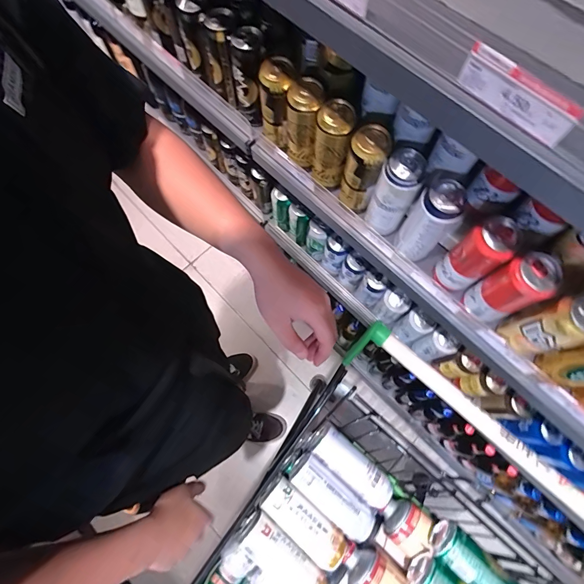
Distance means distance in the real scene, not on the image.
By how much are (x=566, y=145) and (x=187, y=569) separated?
5.513 feet

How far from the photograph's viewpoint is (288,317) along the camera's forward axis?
1.343 feet

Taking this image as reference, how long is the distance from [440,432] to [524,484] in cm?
25.2

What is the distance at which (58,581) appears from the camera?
34.2 centimetres

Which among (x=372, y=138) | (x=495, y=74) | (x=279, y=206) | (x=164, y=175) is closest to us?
(x=495, y=74)

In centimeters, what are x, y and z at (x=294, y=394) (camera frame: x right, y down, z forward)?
(0.9, 43.1, 144.6)

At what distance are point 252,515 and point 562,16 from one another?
810mm

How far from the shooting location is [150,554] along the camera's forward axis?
0.42 meters

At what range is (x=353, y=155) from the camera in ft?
1.79

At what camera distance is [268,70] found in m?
0.57

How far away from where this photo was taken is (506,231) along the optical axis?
0.48 meters

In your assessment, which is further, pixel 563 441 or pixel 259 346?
pixel 259 346

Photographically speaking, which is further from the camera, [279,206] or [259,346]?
[259,346]

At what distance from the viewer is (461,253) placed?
52.4 centimetres

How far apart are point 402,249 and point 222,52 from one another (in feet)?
1.61

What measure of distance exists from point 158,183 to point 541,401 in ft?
2.24

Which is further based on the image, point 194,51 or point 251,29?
point 194,51

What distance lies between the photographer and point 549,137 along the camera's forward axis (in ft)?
0.95

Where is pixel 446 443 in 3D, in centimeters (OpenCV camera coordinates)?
(52.2, 51.0, 115.8)

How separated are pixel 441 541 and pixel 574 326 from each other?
41.4 centimetres

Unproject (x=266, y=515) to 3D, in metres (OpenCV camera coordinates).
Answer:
(-0.047, 0.407, 0.625)

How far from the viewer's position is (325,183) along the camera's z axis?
66.9 cm

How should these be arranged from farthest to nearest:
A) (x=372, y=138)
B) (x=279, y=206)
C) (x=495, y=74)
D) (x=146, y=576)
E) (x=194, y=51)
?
(x=146, y=576) → (x=279, y=206) → (x=194, y=51) → (x=372, y=138) → (x=495, y=74)
